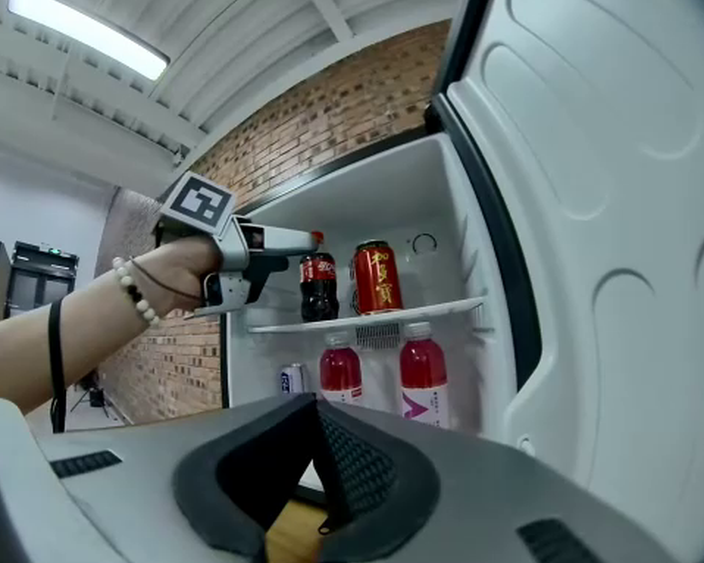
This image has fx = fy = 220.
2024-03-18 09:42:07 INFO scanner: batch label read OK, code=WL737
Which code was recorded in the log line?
The recorded code was WL737.

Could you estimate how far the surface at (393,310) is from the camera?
~31.3 cm

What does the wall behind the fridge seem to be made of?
Brick

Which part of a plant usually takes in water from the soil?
The roots

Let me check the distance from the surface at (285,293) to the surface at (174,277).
~29.2 cm

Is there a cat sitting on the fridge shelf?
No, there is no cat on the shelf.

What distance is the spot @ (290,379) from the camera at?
~35.6 cm

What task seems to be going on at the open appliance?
Handling drinks in a fridge

